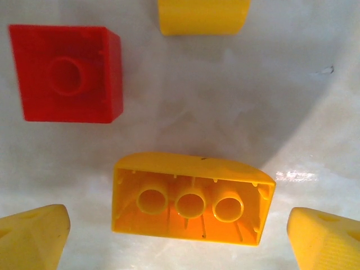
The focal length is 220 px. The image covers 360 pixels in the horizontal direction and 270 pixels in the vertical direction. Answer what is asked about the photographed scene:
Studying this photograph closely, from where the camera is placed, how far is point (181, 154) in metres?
0.108

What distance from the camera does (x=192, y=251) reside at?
0.124 meters

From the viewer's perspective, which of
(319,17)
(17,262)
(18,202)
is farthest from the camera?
(18,202)

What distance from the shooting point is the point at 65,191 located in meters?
0.113

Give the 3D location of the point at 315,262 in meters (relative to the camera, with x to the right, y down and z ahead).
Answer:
(0.049, 0.044, 0.077)

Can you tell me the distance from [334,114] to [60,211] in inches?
5.06

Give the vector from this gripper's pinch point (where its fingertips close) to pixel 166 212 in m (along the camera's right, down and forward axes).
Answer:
(-0.005, 0.000, 0.007)

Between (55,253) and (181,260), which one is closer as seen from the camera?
(55,253)

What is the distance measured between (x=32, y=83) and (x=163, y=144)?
0.057 metres

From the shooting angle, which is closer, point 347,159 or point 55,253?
point 55,253

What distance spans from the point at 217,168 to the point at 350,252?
4.7cm

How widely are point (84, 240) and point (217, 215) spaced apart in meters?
0.078

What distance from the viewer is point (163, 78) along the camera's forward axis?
0.097 m

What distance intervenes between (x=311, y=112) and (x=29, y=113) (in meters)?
0.117

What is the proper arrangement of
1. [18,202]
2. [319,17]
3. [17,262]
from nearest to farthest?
1. [17,262]
2. [319,17]
3. [18,202]

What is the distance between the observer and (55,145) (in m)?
0.106

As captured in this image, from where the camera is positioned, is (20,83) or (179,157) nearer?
(20,83)

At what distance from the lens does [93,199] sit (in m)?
0.115

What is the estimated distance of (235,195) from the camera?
0.091 m

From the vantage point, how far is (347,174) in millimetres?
111

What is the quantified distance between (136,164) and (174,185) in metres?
0.021

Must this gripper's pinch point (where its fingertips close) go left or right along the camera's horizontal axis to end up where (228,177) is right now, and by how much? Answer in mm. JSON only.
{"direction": "right", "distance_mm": 20}

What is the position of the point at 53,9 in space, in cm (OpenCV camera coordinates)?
(-5.0, -5.2, 8.9)

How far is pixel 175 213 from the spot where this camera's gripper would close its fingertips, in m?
0.009

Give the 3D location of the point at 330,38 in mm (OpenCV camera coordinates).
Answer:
(65, -42, 93)

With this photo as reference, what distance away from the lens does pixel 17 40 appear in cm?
7.1

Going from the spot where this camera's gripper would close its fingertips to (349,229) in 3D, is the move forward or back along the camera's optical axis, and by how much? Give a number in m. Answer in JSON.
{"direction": "back", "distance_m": 0.022}
